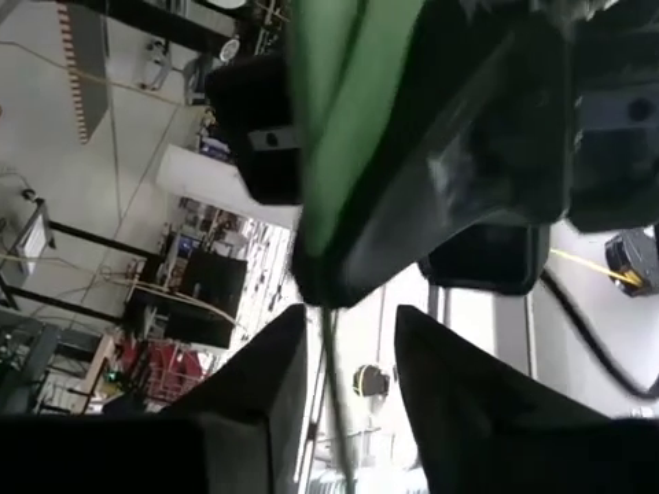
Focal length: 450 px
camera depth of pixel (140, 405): 284.4 cm
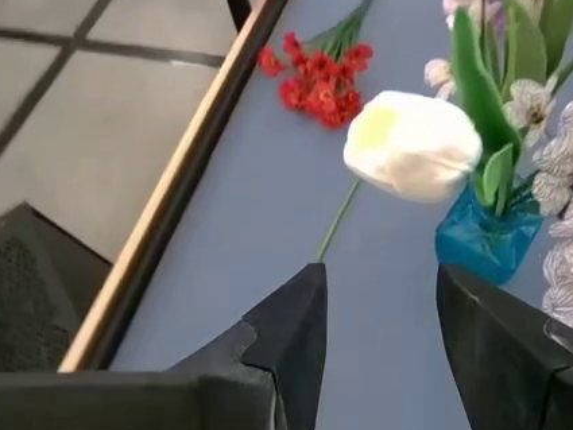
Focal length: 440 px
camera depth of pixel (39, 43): 206.6 cm
